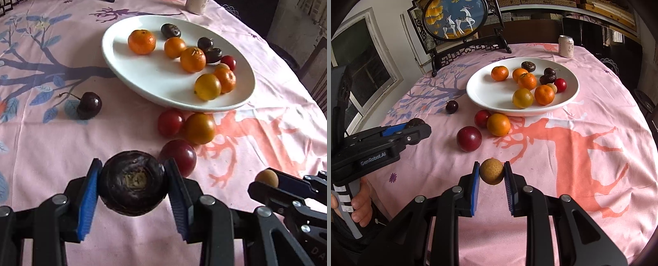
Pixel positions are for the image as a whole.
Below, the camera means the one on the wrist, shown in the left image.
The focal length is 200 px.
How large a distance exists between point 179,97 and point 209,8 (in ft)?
1.63

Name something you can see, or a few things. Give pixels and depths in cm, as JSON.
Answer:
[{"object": "orange fruit", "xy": [199, 128], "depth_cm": 21.2}, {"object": "dark wrinkled round fruit", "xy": [132, 187], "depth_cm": 10.4}, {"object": "dark red plum", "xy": [180, 157], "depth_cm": 18.1}, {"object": "small red fruit", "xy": [170, 121], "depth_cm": 21.3}, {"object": "cherry", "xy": [88, 105], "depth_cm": 20.4}]

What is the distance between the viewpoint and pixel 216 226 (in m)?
0.07

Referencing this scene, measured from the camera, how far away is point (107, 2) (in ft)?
1.42

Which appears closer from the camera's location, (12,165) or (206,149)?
(12,165)

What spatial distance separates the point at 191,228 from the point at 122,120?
0.562ft

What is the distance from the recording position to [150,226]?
0.548ft

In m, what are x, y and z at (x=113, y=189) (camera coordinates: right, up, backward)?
(-0.027, -0.031, -0.101)

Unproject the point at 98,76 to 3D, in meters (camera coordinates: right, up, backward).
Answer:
(-0.090, 0.078, -0.253)

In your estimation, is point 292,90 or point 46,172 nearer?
point 46,172

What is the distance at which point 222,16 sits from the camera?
528 millimetres

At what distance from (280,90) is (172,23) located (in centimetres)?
26.2

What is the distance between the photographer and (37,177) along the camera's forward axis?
0.16 meters

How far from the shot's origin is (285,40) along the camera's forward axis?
1.28 metres

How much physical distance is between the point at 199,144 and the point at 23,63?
290mm

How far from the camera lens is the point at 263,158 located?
244mm

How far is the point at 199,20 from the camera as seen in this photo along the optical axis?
460 millimetres

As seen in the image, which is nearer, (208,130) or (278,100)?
(208,130)
